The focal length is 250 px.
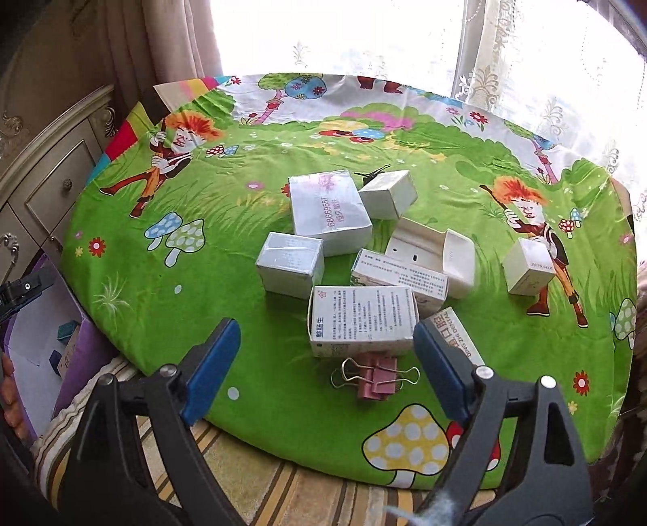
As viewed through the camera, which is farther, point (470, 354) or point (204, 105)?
point (204, 105)

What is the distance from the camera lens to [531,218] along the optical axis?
0.874ft

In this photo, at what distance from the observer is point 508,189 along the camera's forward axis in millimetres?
306

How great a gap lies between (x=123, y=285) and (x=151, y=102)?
0.36 meters

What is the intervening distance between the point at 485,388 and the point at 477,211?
0.27 metres

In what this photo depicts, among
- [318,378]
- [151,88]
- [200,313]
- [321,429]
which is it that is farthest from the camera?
[151,88]

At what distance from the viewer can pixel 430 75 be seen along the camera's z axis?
1.476 feet

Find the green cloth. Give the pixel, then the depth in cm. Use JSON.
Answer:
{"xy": [251, 364], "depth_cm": 16.6}

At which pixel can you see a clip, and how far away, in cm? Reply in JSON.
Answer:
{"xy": [376, 382], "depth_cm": 14.1}

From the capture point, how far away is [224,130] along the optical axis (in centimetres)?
42.3

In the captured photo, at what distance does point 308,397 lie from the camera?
0.15 meters

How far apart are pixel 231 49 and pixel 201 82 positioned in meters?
0.16

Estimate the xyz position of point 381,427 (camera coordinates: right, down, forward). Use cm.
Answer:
(3.7, 12.1, 13.7)

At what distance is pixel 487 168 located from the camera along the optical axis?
1.103ft

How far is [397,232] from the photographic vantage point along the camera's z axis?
233 mm

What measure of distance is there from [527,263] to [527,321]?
5.8 cm

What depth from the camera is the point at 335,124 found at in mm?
423

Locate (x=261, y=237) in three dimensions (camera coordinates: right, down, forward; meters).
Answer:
(-0.066, -0.014, 0.242)

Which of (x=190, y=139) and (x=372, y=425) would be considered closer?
(x=372, y=425)
